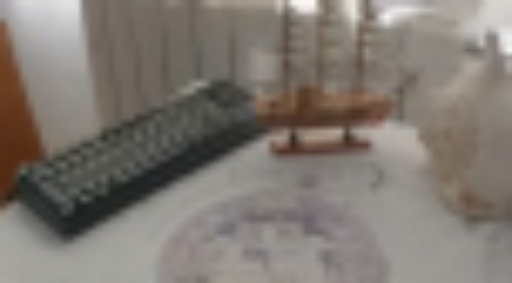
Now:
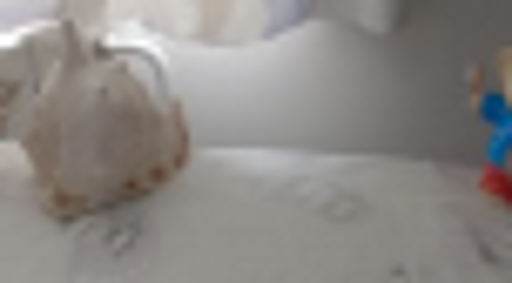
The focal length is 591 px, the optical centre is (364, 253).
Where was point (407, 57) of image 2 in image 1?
out of view
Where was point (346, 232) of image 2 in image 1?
out of view
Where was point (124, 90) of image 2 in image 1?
out of view
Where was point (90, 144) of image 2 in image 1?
[508, 158]
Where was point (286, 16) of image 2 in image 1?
out of view
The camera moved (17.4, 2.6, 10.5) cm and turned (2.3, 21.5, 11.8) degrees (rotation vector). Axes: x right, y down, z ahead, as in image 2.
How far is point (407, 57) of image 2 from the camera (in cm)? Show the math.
Same point in image 1: out of view, so can't triangulate
Depth by eye: about 91.0 cm
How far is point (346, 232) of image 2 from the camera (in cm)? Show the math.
Same point in image 1: out of view, so can't triangulate
Depth by eye: about 60.2 cm
